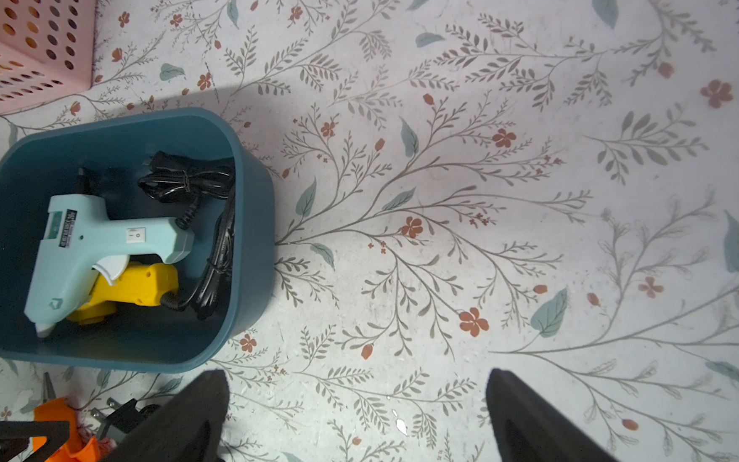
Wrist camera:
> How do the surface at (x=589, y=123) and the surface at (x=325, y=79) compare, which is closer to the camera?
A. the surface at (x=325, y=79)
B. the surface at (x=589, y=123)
B
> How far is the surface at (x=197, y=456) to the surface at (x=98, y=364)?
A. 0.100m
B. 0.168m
B
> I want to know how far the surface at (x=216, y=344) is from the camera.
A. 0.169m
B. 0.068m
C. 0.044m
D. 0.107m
A
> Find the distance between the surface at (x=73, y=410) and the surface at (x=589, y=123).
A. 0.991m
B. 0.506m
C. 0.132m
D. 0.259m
B
